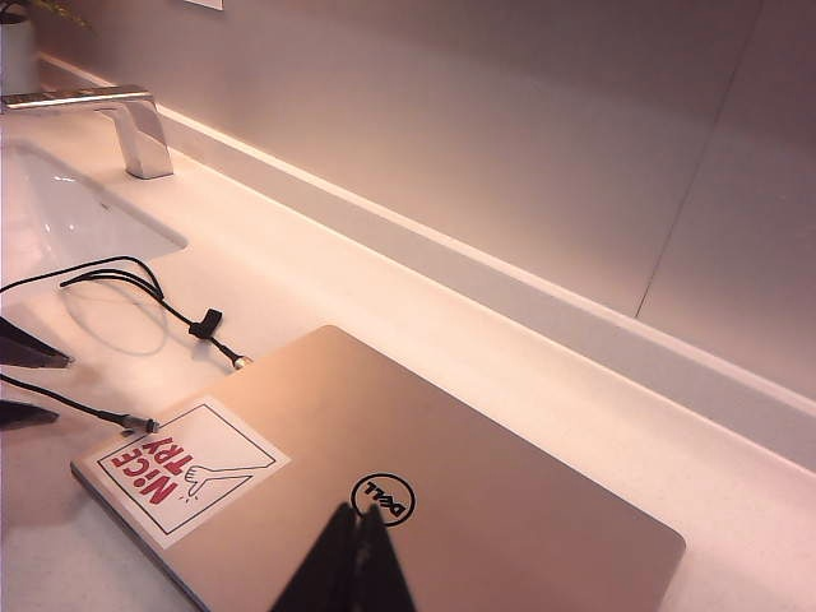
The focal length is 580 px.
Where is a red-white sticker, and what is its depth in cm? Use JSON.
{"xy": [176, 474], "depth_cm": 36.0}
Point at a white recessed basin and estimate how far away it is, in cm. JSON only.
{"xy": [64, 222], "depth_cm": 66.6}
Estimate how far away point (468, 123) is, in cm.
56.3
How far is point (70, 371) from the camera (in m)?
0.454
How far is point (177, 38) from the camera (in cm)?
79.4
